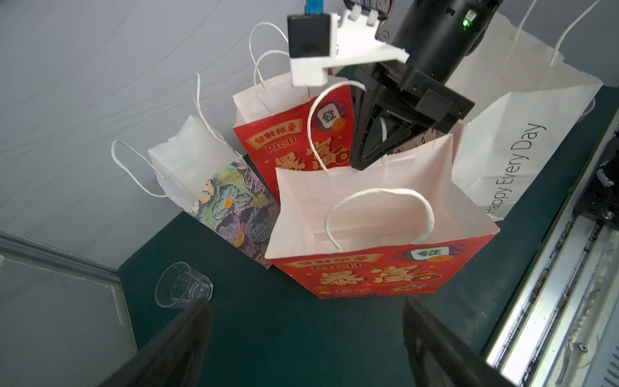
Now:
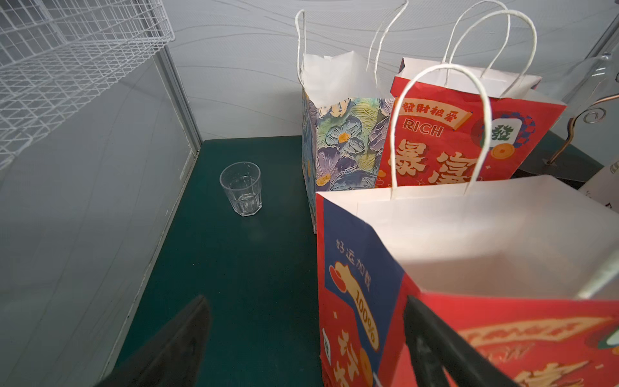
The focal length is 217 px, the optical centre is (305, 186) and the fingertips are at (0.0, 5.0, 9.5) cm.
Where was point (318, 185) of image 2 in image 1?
[239, 246]
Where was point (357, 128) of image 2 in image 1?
[233, 189]
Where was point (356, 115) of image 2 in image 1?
[224, 183]
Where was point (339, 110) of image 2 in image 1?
[208, 193]
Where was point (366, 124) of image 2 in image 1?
[237, 182]
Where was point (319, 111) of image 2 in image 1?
[192, 211]
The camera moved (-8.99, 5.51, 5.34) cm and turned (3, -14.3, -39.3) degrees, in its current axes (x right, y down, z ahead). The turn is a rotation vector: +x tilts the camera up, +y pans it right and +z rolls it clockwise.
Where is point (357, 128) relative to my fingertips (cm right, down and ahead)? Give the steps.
Same point in image 1: (233, 189)
Lens distortion: small
Without the rotation = (233, 189) rotated by (-3, 14.3, 39.3) degrees = (296, 172)
Disparity in x = 296 - 357 = -61 px
Pixels from centre = 296 - 305 = -9 px
Depth = (focal length * move right - pixels from centre * move ahead) / disparity = (217 * (-8.99) - (-9) * 5.34) / (-61) = (-1950.83 - (-48.06)) / (-61) = -1902.77 / (-61) = 31.2 cm
Right of the camera ≈ 7.4 cm
Down from the camera ≈ -7.8 cm
Offset = (right, down, depth) - fingertips = (7.4, -7.8, 31.2) - (0.0, 5.0, 9.5) = (7.4, -12.8, 21.7) cm
Is that point where the fingertips would close? no
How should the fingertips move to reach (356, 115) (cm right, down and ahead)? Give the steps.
Same point in image 1: (224, 183)
Lens distortion: small
Without the rotation = (224, 183) rotated by (-3, 14.3, 39.3) degrees = (293, 163)
Disparity in x = 293 - 356 = -63 px
Pixels from centre = 293 - 305 = -12 px
Depth = (focal length * move right - pixels from centre * move ahead) / disparity = (217 * (-8.99) - (-12) * 5.34) / (-63) = (-1950.83 - (-64.08)) / (-63) = -1886.75 / (-63) = 29.9 cm
Right of the camera ≈ 7.0 cm
Down from the camera ≈ -9.3 cm
Offset = (right, down, depth) - fingertips = (7.0, -9.3, 29.9) - (0.0, 5.0, 9.5) = (7.0, -14.3, 20.4) cm
Is that point where the fingertips would close? no
